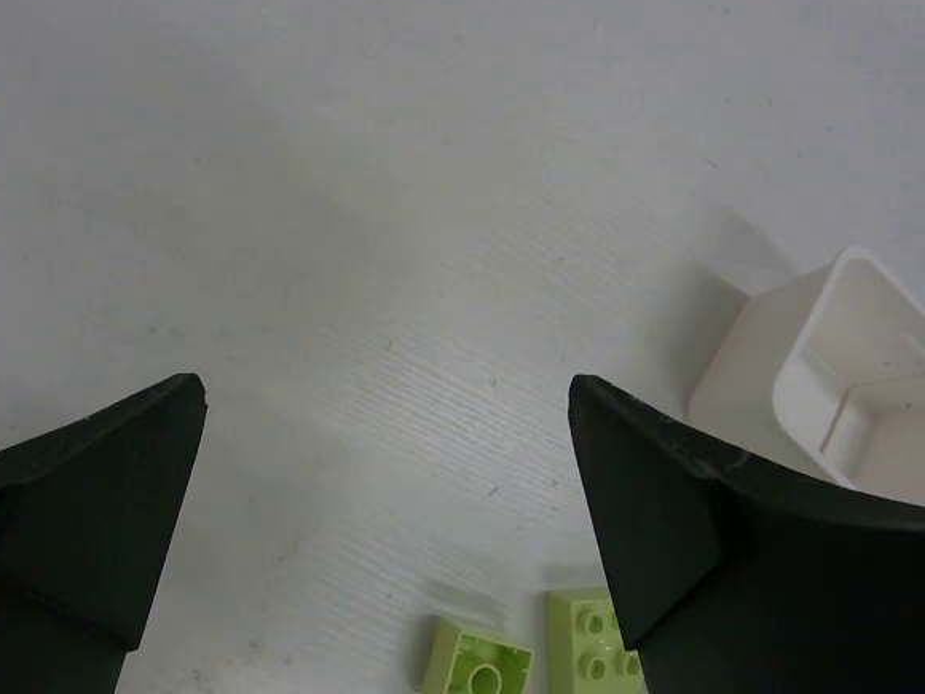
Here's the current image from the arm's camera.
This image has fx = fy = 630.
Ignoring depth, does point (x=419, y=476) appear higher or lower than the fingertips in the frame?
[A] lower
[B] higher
[A] lower
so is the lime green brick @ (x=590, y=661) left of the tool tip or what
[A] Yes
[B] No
[B] No
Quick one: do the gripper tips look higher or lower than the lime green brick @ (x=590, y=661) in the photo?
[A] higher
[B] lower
[A] higher
